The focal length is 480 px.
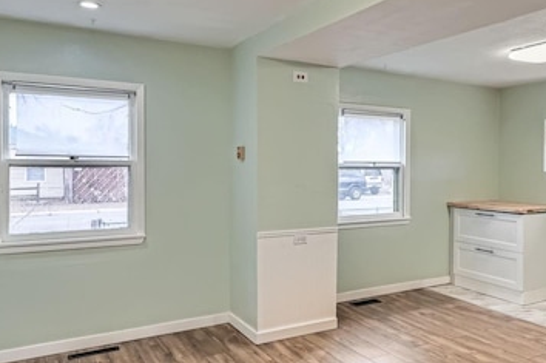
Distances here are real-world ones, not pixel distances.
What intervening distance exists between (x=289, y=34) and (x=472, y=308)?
10.6 feet

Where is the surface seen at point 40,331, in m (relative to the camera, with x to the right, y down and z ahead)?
(-1.66, 1.08, 3.75)

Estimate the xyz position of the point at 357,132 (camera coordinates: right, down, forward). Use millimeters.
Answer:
(922, -537, 5092)

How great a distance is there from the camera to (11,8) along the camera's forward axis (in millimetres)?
3293

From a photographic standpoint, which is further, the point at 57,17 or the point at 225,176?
the point at 225,176

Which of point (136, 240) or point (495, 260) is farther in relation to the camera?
point (495, 260)

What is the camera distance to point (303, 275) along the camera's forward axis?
403cm

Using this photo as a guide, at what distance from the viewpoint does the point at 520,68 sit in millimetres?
4595

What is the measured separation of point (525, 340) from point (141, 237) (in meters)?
3.21

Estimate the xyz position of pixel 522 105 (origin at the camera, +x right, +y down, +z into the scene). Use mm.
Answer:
(3092, -936, 5567)

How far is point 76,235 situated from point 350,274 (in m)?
2.66

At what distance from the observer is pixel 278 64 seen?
3.81 meters

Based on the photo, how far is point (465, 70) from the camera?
4816mm

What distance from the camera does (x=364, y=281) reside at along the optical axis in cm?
512

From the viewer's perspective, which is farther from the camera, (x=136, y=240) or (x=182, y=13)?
(x=136, y=240)

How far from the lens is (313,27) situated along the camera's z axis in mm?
2973

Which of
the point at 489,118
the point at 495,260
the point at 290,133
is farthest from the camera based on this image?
the point at 489,118

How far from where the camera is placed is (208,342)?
12.8ft

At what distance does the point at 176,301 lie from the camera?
4172 millimetres

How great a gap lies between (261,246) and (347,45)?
1686 mm

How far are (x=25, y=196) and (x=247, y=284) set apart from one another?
177cm

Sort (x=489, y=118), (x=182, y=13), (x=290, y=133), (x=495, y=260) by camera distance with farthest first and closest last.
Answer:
1. (x=489, y=118)
2. (x=495, y=260)
3. (x=290, y=133)
4. (x=182, y=13)

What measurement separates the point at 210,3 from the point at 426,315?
10.8 ft
